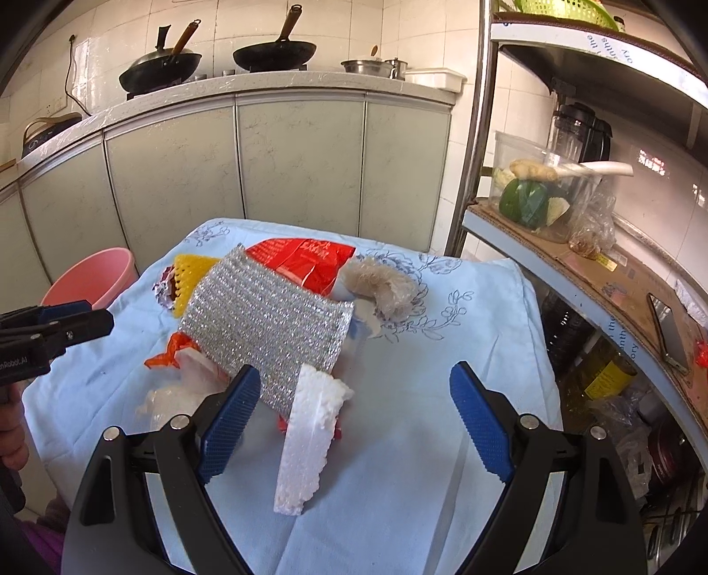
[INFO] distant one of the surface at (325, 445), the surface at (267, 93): the surface at (267, 93)
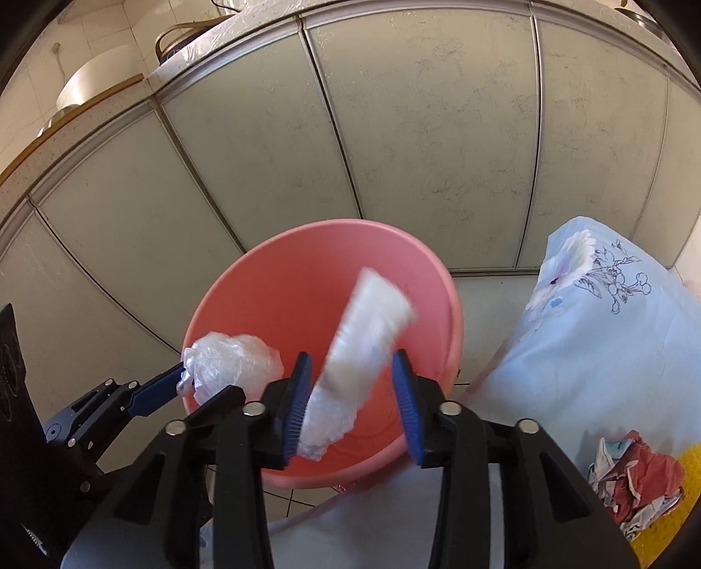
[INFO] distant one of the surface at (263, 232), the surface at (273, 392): the surface at (263, 232)
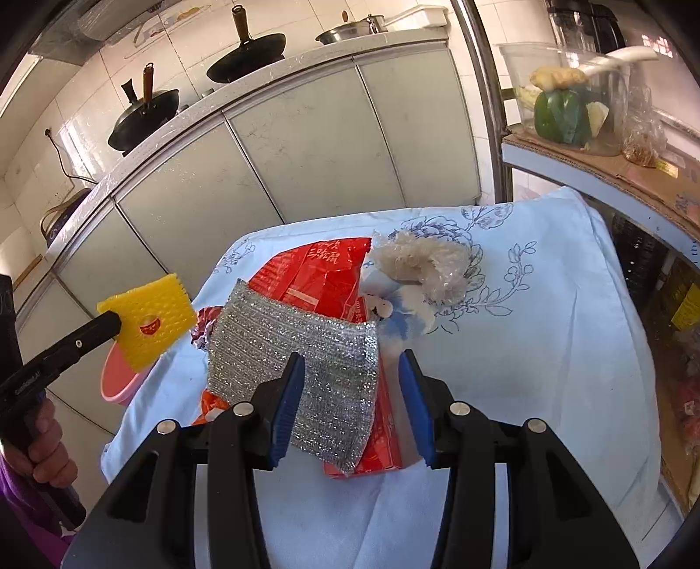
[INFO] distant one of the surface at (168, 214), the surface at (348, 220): the surface at (168, 214)
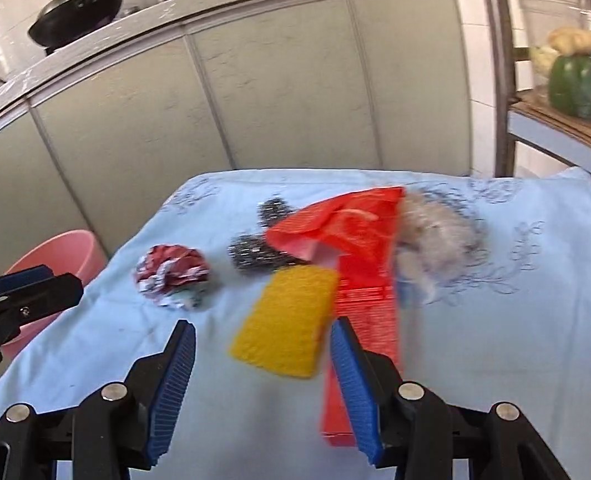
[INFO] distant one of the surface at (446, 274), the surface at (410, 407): the surface at (446, 274)
